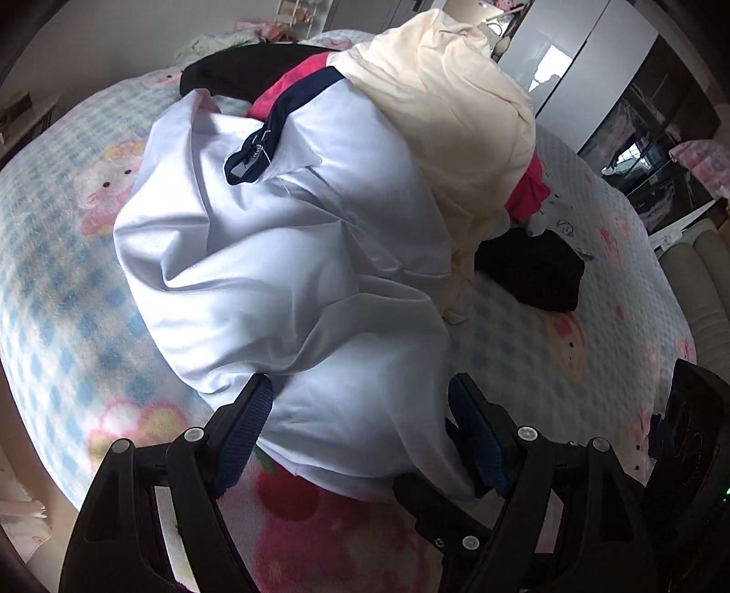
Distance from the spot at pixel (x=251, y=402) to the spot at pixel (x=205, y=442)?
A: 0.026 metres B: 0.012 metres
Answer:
A
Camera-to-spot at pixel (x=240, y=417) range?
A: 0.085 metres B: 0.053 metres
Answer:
A
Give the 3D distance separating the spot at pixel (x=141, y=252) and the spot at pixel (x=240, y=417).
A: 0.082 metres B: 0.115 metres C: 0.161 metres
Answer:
B
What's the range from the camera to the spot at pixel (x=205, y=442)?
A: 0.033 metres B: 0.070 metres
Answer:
B
